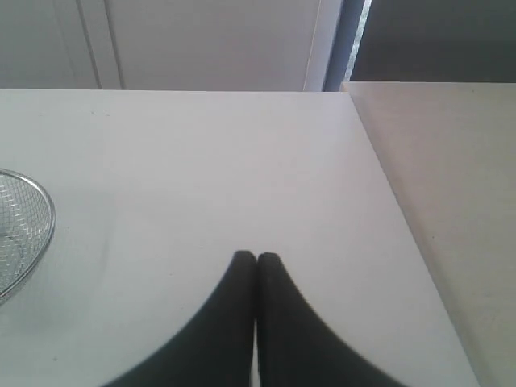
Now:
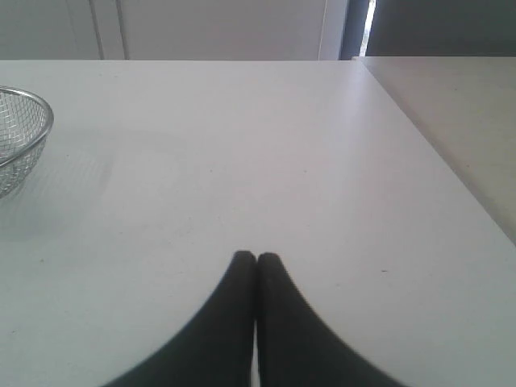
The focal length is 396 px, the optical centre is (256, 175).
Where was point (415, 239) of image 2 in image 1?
[378, 340]
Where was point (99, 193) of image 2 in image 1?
[101, 282]
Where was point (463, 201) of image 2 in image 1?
[423, 292]
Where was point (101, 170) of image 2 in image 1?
[101, 252]
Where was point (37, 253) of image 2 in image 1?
[52, 357]
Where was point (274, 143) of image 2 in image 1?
[260, 216]
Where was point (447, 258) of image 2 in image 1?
[403, 361]
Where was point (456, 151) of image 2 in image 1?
[426, 222]
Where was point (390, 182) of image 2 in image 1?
[362, 268]
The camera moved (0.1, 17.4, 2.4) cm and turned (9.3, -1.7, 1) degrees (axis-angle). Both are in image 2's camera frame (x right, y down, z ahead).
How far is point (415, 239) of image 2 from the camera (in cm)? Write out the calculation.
Same point in image 1: (378, 340)
Lens distortion: small
With the camera's turn undone = (378, 340) rotated by (-9.3, 1.7, -1) degrees = (406, 421)
Disparity in y = 421 - 239 = 182 px
Pixels from centre = 421 - 175 = 246 px
Depth = (focal length × move down - pixels from centre × move ahead) / disparity = (396 × 17.4 - 246 × 2.4) / 182 = (6890.4 - 590.4) / 182 = 6300 / 182 = 34.6 cm
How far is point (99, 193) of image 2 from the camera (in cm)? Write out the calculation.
Same point in image 1: (101, 282)
Lens distortion: small
With the camera's turn undone = (101, 282) rotated by (-9.3, 1.7, -1) degrees = (108, 356)
Disparity in y = 356 - 193 = 163 px
Pixels from centre = 356 - 175 = 181 px
Depth = (focal length × move down - pixels from centre × move ahead) / disparity = (396 × 17.4 - 181 × 2.4) / 163 = (6890.4 - 434.4) / 163 = 6456 / 163 = 39.6 cm
